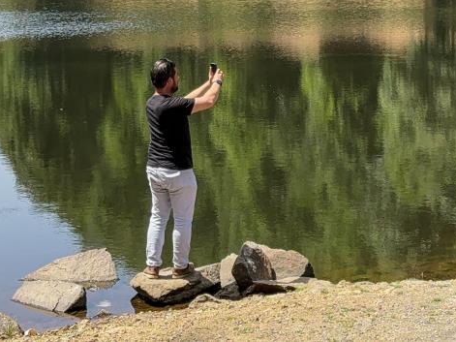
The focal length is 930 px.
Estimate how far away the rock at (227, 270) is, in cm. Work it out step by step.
Endpoints: (229, 254), (225, 286)
Real size: about 29.9 cm
Apparent size = sqrt((229 - 225)^2 + (286 - 254)^2) = 32 px
Distance from the camera = focal length * real size / apparent size = 930 * 29.9 / 32 = 869.0 cm
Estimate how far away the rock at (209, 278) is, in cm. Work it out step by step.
Endpoints: (208, 264), (208, 291)
Real size: about 25.7 cm
Apparent size = 291 - 264 = 27 px
Distance from the camera = focal length * real size / apparent size = 930 * 25.7 / 27 = 885.2 cm
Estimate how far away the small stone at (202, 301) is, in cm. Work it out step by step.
Endpoints: (187, 306), (219, 299)
Real size: about 28.9 cm
Apparent size = sqrt((219 - 187)^2 + (306 - 299)^2) = 33 px
Distance from the camera = focal length * real size / apparent size = 930 * 28.9 / 33 = 814.5 cm
